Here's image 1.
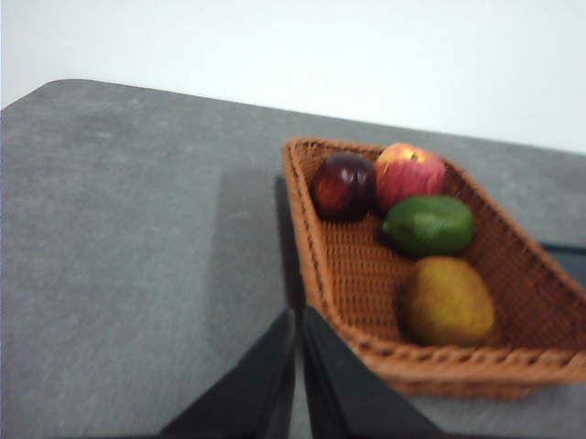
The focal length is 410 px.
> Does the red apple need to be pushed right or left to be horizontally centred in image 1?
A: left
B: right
A
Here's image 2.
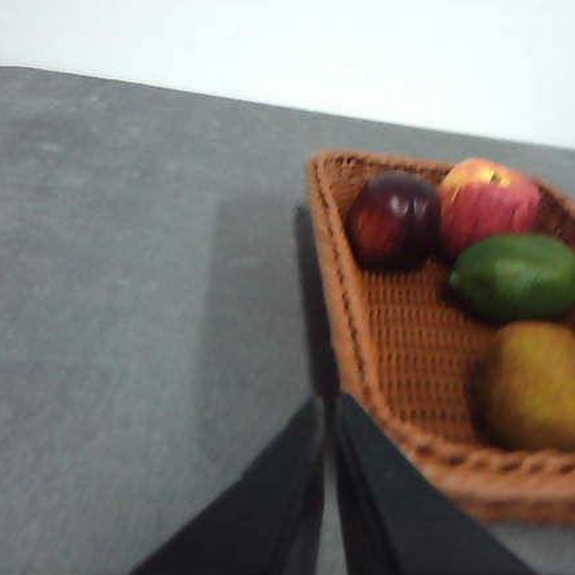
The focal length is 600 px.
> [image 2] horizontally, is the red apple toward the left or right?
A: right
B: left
A
